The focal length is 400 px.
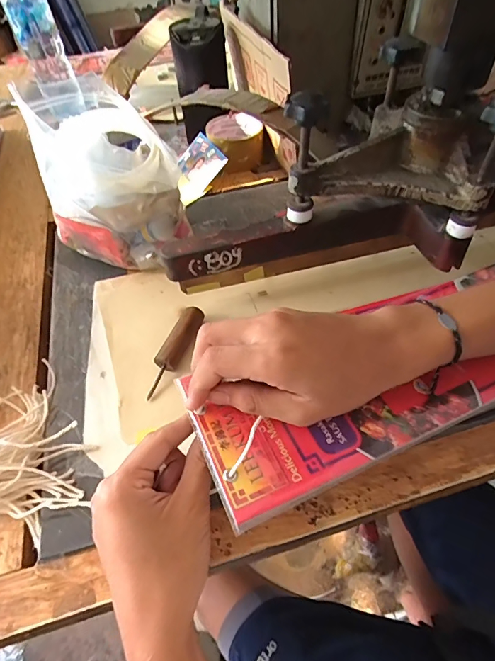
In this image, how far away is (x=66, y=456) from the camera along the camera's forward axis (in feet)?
1.017

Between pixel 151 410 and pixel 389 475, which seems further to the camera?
pixel 151 410

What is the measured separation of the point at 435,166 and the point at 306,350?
0.213m

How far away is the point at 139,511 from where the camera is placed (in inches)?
8.76

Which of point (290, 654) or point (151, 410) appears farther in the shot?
point (290, 654)

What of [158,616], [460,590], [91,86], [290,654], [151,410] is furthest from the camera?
[460,590]

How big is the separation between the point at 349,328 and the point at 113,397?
0.210 meters

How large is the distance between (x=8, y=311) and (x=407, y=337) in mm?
400

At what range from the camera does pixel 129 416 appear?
329mm

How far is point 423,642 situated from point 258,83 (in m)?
0.726

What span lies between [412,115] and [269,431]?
0.889 ft

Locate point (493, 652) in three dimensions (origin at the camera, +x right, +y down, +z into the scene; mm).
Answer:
(276, 362, 441)

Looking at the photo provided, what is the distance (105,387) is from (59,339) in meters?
0.084

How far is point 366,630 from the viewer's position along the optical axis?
19.42 inches

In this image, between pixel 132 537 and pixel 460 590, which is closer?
pixel 132 537

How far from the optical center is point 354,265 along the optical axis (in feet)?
1.379

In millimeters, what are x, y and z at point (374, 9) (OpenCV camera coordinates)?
(153, -387, 475)

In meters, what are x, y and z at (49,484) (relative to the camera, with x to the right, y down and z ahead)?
(-0.147, 0.115, 0.297)

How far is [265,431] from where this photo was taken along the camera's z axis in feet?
0.844

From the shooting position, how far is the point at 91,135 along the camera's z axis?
385mm

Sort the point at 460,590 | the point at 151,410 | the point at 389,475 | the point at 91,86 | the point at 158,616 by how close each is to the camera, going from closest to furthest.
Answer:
the point at 158,616 → the point at 389,475 → the point at 151,410 → the point at 91,86 → the point at 460,590

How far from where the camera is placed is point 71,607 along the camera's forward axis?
9.91 inches

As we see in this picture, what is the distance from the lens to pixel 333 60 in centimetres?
51.6
